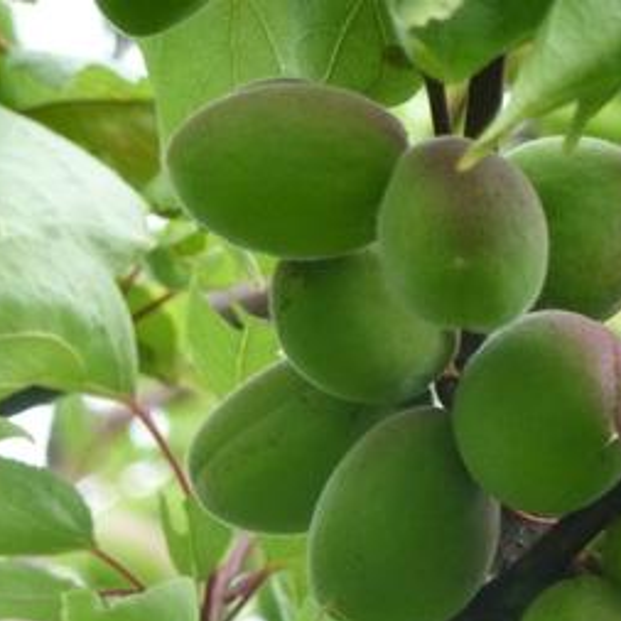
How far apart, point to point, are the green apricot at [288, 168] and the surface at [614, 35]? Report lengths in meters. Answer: 0.079 meters.
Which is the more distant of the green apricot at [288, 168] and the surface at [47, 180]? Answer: The surface at [47, 180].
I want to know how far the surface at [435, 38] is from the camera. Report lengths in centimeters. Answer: 44.7 centimeters.
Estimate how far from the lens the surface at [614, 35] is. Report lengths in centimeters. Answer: 43.9 centimeters.
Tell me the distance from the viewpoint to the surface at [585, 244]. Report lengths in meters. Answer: 0.521 meters.
